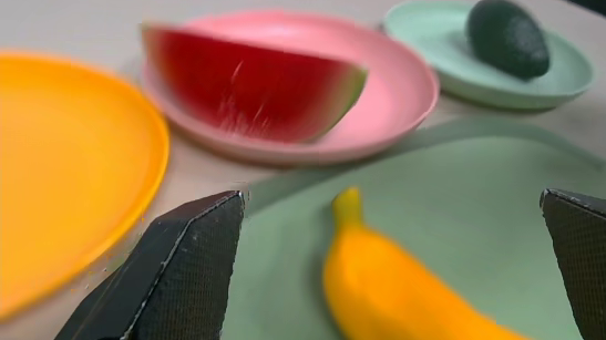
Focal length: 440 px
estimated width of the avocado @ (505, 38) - 0.055 m
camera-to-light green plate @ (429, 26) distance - 0.443 m
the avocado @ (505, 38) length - 0.082 m
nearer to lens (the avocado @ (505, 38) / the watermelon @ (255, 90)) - The watermelon
